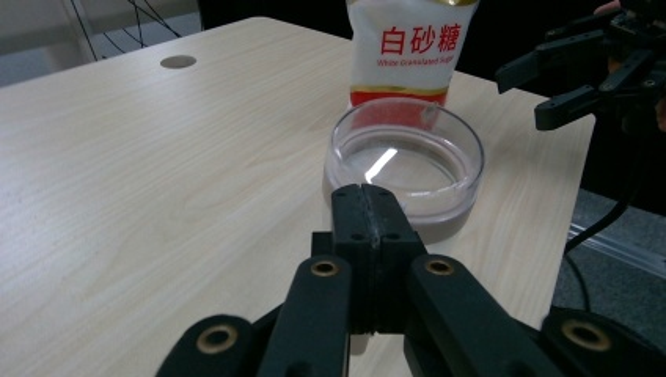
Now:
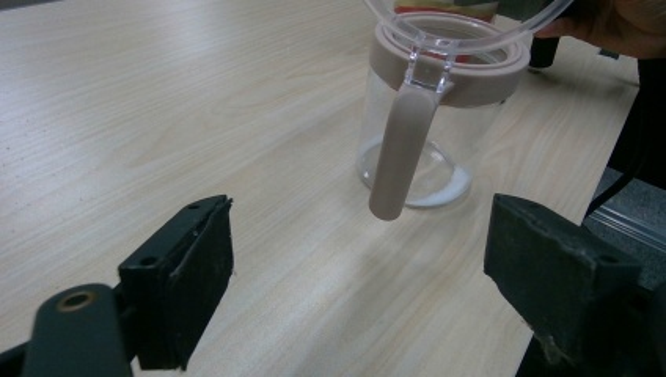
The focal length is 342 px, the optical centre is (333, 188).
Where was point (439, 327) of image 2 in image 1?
out of view
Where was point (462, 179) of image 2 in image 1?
hidden
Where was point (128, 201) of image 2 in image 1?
[77, 348]
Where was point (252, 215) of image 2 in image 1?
hidden
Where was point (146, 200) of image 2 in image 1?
[98, 343]
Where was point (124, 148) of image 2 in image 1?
[74, 275]
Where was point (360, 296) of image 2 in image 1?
out of view
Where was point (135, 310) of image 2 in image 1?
on the gripper
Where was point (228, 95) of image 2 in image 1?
[187, 193]
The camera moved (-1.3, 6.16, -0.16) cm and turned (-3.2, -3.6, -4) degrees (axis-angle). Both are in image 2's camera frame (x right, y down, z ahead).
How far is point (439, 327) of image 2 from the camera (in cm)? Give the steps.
In image 1: out of view, so can't triangulate
Depth by eye ~ 16.7 cm
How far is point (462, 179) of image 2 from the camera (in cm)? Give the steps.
In image 1: hidden, so can't triangulate
Depth by eye ~ 21.0 cm
